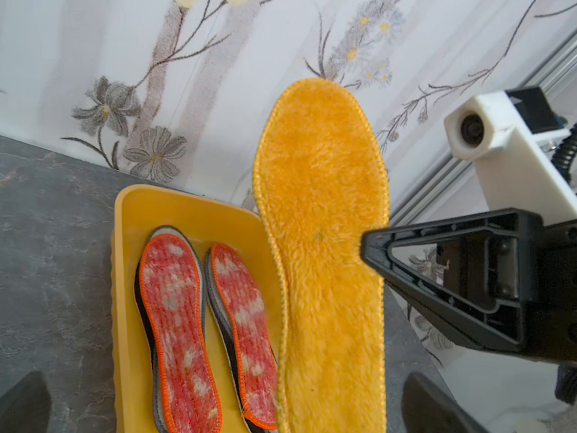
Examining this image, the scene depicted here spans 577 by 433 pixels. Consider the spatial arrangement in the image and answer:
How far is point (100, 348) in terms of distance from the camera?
321 mm

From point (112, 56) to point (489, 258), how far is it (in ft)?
1.574

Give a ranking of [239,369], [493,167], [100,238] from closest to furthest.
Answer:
[493,167]
[239,369]
[100,238]

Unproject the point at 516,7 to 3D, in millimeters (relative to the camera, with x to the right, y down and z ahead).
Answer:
(380, -337, 646)

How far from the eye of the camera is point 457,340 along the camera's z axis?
0.209 m

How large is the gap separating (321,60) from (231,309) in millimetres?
396

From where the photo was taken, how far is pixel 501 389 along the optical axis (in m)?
0.688

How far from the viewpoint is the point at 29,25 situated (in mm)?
372

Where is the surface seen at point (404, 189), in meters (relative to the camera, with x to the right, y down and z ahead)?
(0.260, -0.061, 0.861)

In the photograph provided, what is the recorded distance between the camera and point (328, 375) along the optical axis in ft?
0.626

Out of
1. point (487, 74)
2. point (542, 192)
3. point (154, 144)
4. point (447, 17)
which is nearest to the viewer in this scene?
point (542, 192)

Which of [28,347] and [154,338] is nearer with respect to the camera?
[28,347]

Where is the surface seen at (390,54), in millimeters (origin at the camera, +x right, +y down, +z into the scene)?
(167, -260, 613)

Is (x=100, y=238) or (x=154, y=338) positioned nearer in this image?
(x=154, y=338)

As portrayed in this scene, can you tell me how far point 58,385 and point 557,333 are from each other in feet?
1.129

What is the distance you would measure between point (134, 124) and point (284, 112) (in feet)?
1.299

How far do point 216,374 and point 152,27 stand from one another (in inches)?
16.72

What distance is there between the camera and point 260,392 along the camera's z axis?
37.1cm

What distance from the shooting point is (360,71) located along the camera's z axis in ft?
2.009

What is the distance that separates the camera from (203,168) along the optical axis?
0.610m

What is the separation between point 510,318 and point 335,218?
0.089 meters

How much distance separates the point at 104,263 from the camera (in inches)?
15.15

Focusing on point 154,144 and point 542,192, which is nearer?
point 542,192
